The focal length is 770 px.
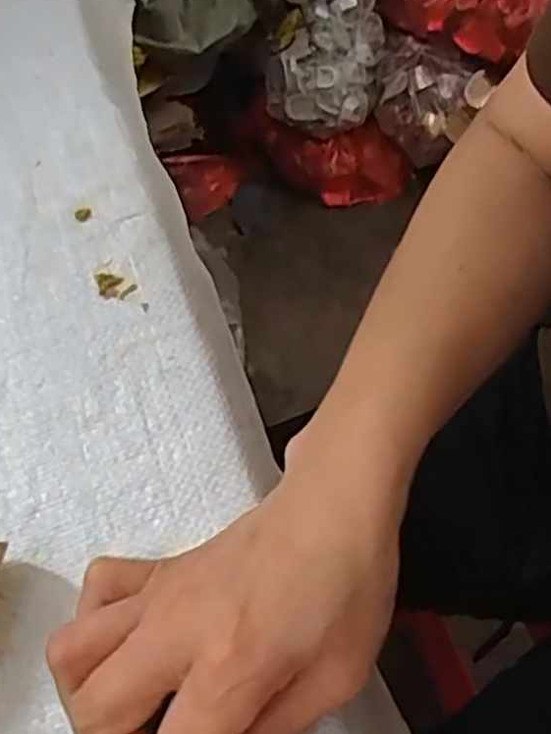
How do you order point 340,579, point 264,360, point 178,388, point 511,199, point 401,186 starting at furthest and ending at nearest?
point 401,186, point 264,360, point 178,388, point 511,199, point 340,579

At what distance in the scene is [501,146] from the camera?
0.328 metres

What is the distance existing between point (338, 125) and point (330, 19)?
16.2 centimetres

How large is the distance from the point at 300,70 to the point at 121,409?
1007 millimetres

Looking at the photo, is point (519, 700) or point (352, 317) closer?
point (519, 700)

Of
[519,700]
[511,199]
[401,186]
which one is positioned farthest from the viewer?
[401,186]

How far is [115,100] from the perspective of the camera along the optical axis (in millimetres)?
463

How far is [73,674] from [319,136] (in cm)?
114.1

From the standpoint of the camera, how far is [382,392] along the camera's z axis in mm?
292

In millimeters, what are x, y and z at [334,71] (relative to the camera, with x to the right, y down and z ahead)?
(95, -474, 1224)

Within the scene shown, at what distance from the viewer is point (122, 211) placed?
1.356 ft

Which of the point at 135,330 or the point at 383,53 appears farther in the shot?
the point at 383,53

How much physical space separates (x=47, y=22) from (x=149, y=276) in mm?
222

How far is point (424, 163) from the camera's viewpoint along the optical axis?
1278 mm

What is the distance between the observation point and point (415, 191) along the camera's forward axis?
1.331m

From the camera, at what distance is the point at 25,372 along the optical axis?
37.1 cm

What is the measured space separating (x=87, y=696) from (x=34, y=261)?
0.744ft

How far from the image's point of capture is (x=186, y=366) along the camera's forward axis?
36.4 cm

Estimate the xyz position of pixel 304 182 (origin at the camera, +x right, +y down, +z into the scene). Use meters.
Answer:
(0.052, -0.320, 1.331)

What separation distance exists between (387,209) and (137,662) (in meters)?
1.153

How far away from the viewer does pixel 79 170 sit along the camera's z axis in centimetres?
43.2

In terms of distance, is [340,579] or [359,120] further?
[359,120]

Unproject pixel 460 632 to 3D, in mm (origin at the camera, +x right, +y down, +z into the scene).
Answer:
(120, 172, 498)
